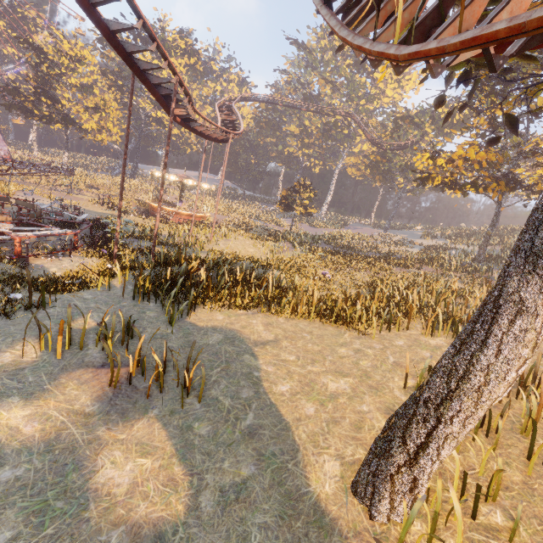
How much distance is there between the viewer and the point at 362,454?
16.7ft

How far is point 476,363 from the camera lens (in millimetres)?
3088

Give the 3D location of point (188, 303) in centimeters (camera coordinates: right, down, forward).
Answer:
(-290, 112, 952)

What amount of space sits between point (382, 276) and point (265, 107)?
55.9 metres

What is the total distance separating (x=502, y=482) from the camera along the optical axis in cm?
470

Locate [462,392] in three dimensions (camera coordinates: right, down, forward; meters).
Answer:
(2.23, 1.41, 3.16)

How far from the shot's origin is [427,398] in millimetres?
3475

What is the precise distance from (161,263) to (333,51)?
65074 mm

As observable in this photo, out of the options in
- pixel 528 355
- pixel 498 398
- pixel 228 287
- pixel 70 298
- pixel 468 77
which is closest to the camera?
pixel 528 355

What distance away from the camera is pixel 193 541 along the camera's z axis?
3.57m

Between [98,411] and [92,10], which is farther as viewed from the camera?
[92,10]

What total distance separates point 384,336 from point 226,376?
6.14 meters

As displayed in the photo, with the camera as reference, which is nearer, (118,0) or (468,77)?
(468,77)

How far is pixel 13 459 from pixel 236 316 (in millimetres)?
6851

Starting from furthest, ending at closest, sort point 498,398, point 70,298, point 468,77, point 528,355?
point 70,298 → point 468,77 → point 498,398 → point 528,355

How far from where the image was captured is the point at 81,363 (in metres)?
6.32

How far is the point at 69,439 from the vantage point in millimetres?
4617

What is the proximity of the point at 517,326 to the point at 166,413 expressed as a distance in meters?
5.92

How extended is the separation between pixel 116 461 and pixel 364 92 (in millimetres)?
65188

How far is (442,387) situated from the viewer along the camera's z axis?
11.0ft

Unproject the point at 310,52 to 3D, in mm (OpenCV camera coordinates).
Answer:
(8020, -45566, 56406)

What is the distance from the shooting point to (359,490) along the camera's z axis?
14.0ft

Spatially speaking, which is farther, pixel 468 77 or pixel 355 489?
pixel 468 77
